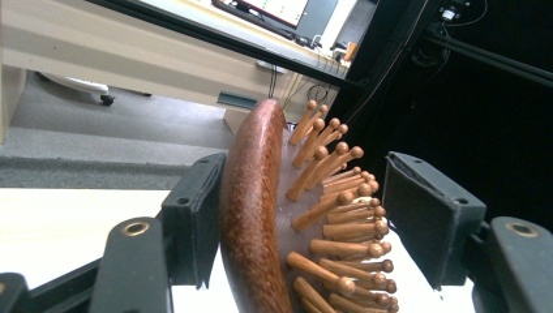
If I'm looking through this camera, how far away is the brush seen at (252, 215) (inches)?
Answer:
2.8
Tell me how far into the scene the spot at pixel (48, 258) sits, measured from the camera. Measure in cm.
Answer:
22.2
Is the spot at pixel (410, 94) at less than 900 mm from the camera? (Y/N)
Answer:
N.
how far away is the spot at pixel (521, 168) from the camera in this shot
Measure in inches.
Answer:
39.7
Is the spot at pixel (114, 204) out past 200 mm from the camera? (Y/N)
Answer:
Y.
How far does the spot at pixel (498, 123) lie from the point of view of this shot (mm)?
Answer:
1067
